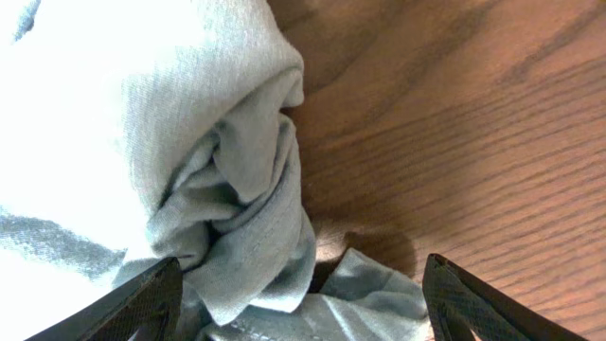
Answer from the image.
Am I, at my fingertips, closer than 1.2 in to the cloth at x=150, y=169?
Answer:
no
